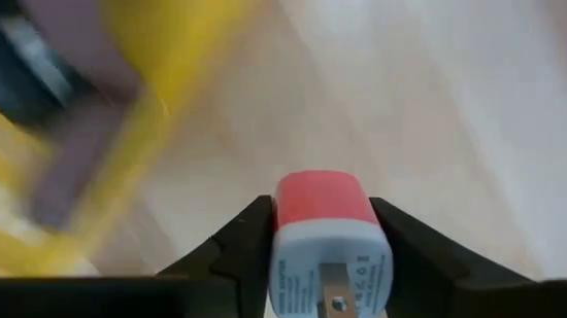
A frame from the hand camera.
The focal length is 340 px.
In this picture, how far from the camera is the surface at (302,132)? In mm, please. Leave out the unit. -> 140
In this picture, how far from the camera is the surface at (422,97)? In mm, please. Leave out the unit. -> 136
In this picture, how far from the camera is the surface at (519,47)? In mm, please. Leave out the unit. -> 131
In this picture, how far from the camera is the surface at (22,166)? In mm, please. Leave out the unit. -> 144
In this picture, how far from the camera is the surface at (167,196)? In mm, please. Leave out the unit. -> 147
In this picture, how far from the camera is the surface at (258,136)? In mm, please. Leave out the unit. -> 140
